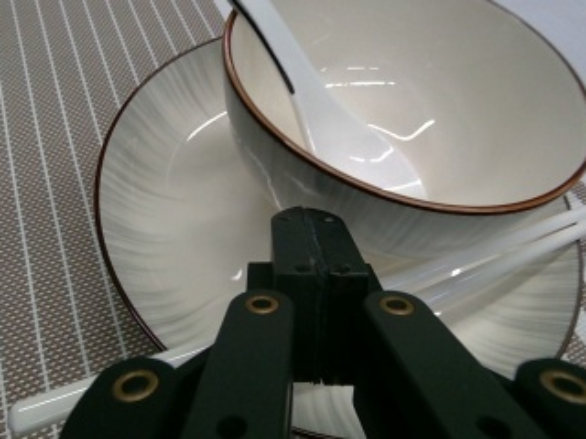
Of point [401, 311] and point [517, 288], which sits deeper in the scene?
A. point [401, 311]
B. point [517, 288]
B
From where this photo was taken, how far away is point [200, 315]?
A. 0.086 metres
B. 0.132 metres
B
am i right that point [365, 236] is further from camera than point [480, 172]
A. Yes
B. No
B
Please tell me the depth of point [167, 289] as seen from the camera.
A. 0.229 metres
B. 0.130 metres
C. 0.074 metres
B
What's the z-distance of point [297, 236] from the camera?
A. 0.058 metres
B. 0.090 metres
B
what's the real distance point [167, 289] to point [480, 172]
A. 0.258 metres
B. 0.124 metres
B
